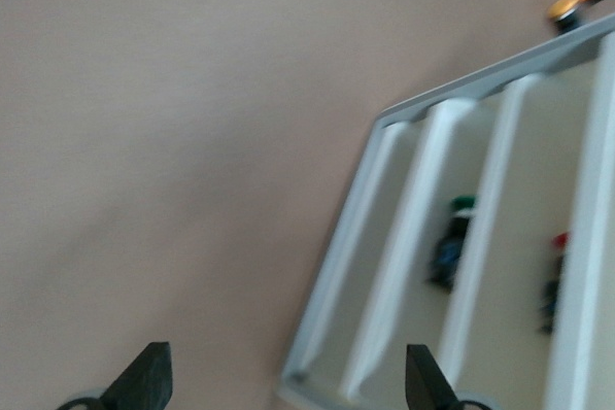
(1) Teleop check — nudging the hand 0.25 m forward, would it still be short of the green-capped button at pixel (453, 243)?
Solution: no
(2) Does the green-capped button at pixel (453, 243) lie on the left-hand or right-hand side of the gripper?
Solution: For the green-capped button at pixel (453, 243), it's right.
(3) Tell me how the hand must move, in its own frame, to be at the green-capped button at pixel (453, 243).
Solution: Shift 0.122 m right, 0.026 m up and 0.158 m forward.
